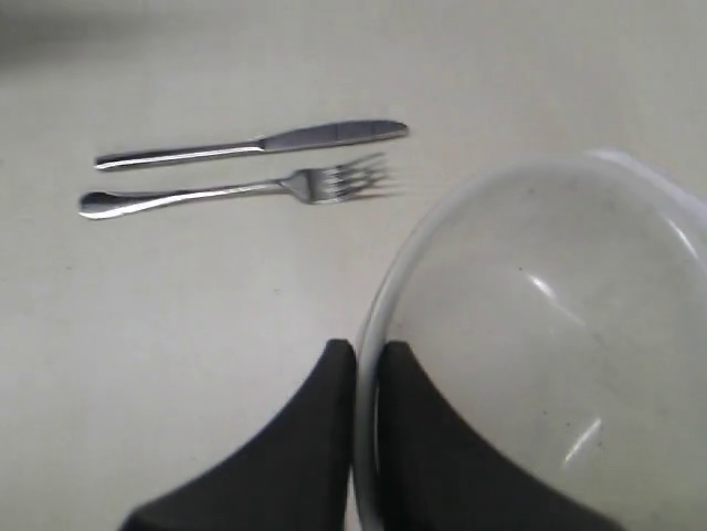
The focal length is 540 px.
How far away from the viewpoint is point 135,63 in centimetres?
39.7

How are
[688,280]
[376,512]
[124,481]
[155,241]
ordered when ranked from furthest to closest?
[155,241] > [124,481] > [688,280] > [376,512]

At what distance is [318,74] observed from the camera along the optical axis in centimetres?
39.3

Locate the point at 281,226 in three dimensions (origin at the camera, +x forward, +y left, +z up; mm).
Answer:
(355, 47, 12)

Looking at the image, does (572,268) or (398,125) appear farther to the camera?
(398,125)

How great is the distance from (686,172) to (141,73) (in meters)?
0.383

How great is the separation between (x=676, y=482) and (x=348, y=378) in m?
0.108

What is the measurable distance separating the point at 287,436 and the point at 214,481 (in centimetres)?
1.5

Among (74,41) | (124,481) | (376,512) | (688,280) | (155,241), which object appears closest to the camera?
(376,512)

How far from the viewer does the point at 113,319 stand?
1.102 ft

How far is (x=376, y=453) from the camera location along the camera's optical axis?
10.7cm

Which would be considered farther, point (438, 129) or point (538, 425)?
point (438, 129)

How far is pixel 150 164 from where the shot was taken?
370 mm

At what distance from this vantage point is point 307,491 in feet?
0.201

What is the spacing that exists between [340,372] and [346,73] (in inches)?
12.97

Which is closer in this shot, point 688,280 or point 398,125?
point 688,280

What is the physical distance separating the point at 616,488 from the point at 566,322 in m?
0.046

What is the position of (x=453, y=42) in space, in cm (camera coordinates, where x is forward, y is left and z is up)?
(40.2, -7.4, 14.8)

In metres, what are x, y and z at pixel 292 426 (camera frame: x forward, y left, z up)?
(0.080, 0.009, -0.026)

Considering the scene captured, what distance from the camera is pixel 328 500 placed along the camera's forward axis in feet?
0.198

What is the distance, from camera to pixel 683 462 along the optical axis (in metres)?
0.148

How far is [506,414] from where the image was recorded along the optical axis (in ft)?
0.521

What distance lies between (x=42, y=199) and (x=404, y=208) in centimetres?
23.9
